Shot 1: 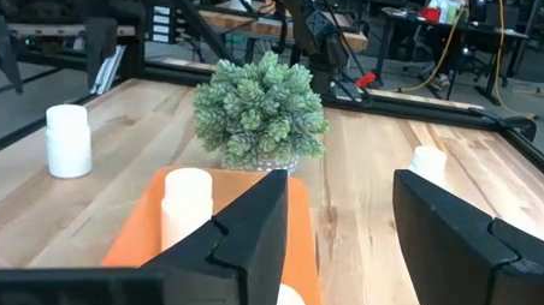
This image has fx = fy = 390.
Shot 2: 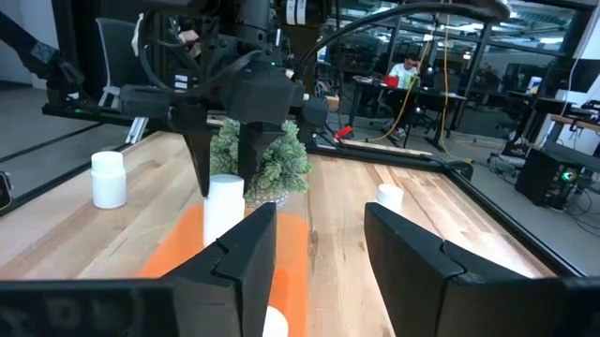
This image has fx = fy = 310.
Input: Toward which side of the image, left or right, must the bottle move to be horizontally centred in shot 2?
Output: right
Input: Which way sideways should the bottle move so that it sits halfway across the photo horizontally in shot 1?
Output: right
